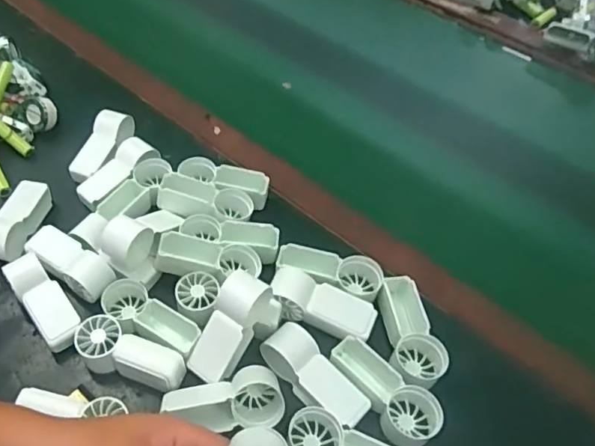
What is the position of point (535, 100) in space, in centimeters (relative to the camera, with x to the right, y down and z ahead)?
(31.5, -16.6, 79.6)

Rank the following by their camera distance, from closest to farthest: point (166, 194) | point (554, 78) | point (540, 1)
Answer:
1. point (166, 194)
2. point (554, 78)
3. point (540, 1)

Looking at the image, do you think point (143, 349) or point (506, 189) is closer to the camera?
point (143, 349)

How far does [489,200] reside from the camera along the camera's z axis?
2.216ft

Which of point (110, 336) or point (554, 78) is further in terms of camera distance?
point (554, 78)

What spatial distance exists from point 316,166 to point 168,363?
1.184 ft

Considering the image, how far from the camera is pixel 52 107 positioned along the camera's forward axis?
0.589m

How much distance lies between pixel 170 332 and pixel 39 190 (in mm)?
204

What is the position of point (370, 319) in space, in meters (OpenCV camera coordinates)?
(0.058, 0.082, 0.470)

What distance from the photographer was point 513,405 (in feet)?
1.561

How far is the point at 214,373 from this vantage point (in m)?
0.424

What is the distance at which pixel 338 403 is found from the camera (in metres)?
0.424

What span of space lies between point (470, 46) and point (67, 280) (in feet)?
2.186

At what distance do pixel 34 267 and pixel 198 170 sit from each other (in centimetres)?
19.2

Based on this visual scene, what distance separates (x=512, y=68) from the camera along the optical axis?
2.688 ft

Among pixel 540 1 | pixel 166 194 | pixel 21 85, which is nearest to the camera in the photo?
pixel 166 194

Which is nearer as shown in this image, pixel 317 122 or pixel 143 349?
pixel 143 349

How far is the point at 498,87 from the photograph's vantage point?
0.818 meters

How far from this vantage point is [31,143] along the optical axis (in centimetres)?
57.9

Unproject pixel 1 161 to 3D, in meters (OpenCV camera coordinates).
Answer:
(-0.334, -0.069, 0.557)

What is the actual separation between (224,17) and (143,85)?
0.796 ft

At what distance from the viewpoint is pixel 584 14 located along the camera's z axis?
0.800 m

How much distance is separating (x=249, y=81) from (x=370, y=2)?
0.780 ft
